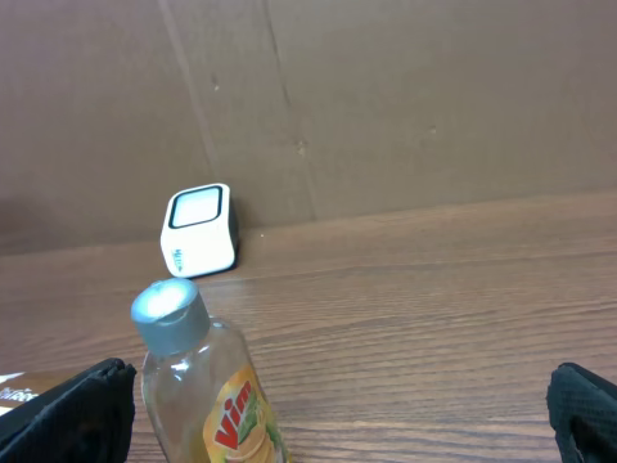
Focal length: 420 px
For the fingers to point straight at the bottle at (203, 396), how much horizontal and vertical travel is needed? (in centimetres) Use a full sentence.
The sideways and vertical offset from the gripper's axis to the bottle at (203, 396) is 7.0 centimeters left and 8.4 centimeters down.
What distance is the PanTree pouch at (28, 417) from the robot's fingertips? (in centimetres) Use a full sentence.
Measured at the fingertips, my distance to the PanTree pouch at (28, 417) is 5.9 centimeters.
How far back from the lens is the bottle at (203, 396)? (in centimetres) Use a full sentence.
The bottle at (203, 396) lies at roughly 19.8 centimeters from the camera.
